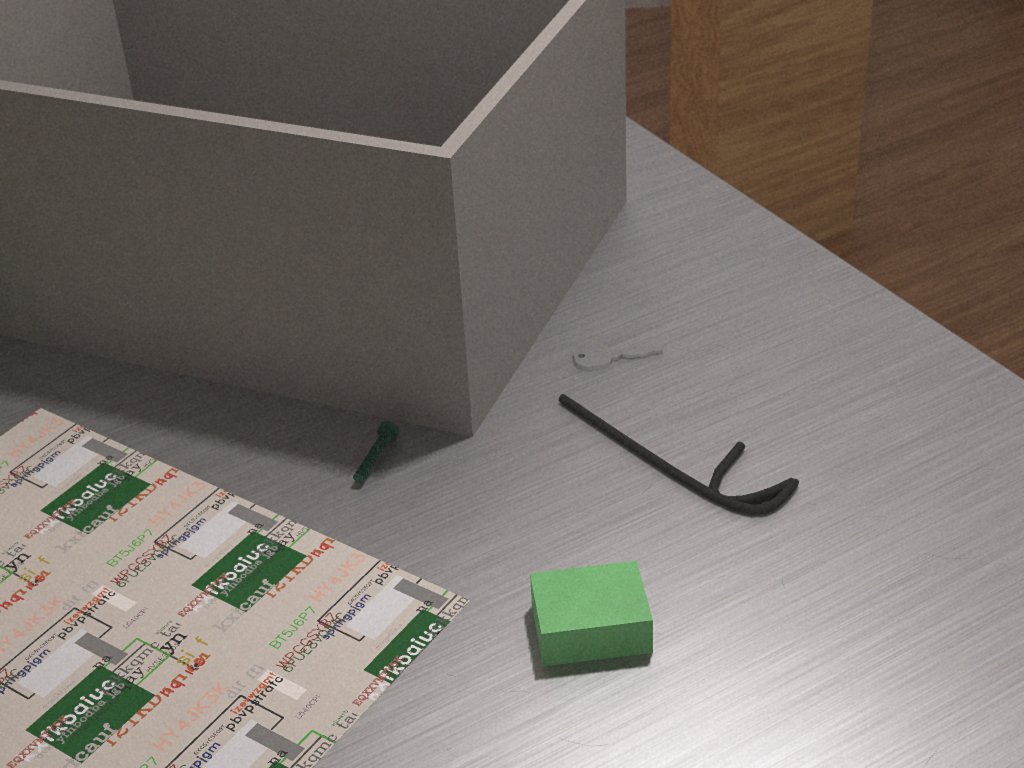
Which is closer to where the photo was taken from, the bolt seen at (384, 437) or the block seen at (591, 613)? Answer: block
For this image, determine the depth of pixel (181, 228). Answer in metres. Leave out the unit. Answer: 0.850
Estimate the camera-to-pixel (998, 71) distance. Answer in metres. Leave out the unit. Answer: 3.081
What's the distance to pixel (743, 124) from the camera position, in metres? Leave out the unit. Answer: 2.393
